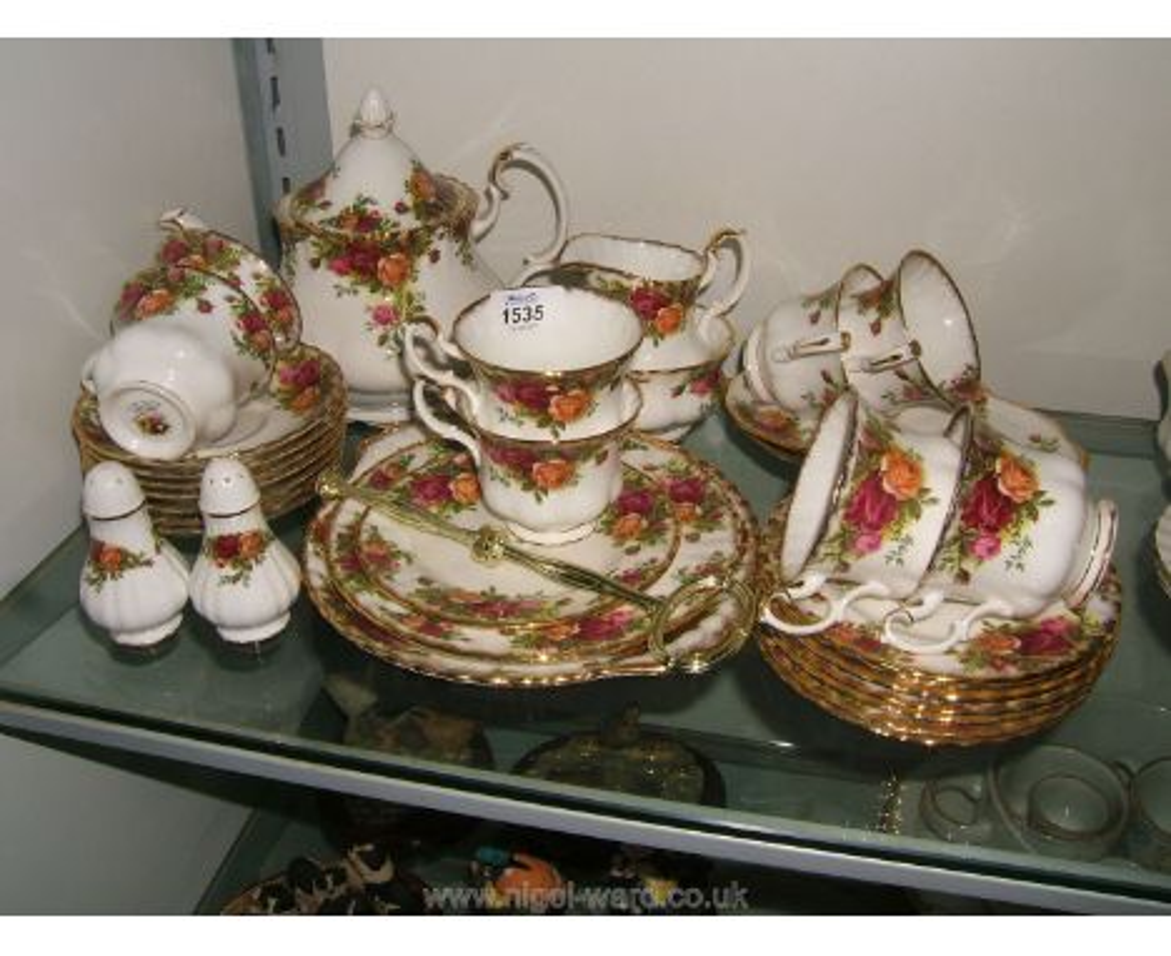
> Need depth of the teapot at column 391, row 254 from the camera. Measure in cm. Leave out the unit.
89.0
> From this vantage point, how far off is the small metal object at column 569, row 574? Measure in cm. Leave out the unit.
80.9
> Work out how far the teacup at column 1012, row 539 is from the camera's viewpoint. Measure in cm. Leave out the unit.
75.4
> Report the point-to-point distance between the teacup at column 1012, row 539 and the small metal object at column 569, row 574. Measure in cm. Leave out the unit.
20.2
